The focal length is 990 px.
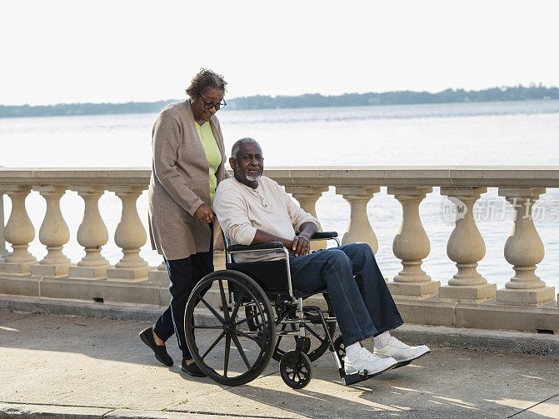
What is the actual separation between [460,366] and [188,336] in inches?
59.6

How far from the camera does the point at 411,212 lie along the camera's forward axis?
20.6 feet

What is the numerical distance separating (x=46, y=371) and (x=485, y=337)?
2558mm

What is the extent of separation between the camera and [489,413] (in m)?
4.54

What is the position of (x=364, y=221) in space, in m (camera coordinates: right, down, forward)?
(0.56, 0.08, 6.48)

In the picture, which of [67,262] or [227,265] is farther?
[67,262]

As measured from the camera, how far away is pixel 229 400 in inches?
196

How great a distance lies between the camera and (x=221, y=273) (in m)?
5.20

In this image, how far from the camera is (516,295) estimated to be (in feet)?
19.3

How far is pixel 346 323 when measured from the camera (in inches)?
197

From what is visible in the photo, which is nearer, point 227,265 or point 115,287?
point 227,265

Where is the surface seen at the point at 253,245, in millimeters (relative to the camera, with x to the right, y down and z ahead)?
(-133, 185, 5081)

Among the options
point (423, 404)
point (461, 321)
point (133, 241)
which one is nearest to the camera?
point (423, 404)

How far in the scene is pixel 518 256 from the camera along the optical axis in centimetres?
593

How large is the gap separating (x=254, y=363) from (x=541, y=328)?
5.82 ft

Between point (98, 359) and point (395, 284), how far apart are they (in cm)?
192

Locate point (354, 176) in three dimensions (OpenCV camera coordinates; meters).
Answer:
(0.48, -0.21, 6.29)

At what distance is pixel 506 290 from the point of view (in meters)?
5.92

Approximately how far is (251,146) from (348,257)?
79 cm

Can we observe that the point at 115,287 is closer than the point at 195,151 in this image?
No

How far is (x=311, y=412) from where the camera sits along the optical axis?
4.69 meters

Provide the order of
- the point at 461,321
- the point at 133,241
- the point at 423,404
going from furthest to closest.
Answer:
the point at 133,241 > the point at 461,321 > the point at 423,404

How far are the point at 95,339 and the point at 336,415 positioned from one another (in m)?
2.40
